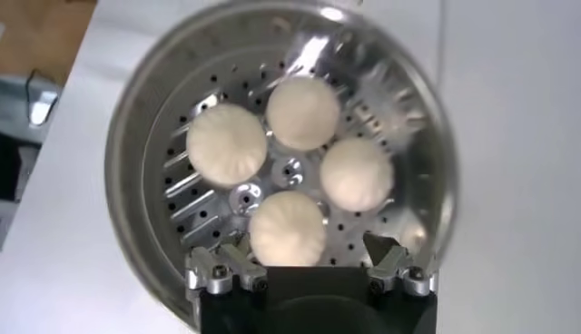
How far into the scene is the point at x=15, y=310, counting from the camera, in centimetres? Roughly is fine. 36cm
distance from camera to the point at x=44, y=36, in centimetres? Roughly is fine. 111cm
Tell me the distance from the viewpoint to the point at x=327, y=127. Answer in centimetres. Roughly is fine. 30cm
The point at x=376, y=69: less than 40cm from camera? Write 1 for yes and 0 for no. 1
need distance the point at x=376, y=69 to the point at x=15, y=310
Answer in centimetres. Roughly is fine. 51cm
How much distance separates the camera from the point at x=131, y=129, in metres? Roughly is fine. 0.23m
